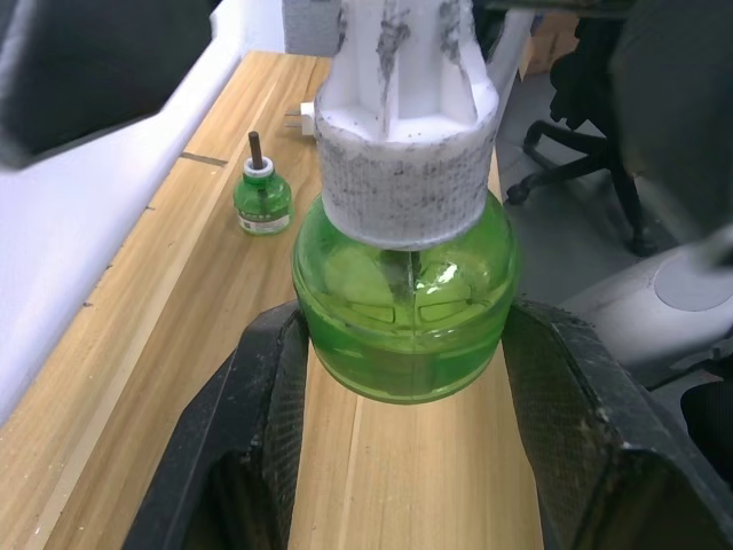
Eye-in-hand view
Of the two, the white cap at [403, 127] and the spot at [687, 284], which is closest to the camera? the white cap at [403, 127]
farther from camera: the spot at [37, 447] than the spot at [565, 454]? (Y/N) Y
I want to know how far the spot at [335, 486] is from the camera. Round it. around 22 centimetres
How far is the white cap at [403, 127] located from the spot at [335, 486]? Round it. around 21 centimetres
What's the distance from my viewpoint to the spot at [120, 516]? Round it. around 22 centimetres
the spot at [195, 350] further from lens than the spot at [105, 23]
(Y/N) Y
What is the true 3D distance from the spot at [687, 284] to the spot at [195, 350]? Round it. around 36 centimetres
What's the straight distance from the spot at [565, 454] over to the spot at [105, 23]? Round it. around 9 centimetres
